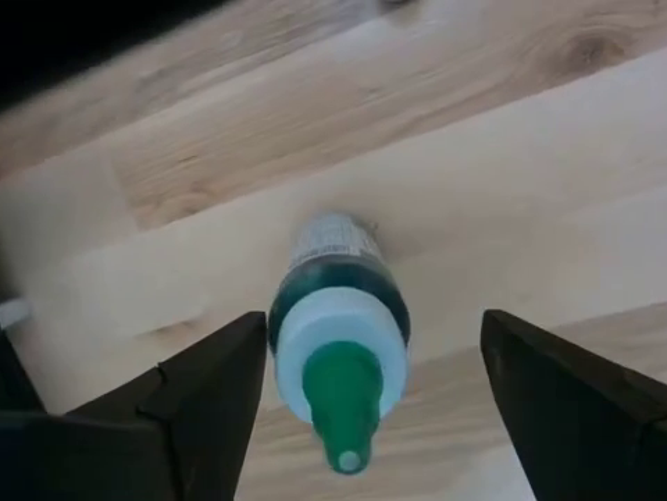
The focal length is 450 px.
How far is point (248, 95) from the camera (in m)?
0.181
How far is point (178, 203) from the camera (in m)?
0.202
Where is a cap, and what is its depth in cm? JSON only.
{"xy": [341, 373], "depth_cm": 9.2}
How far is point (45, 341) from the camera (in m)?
0.243
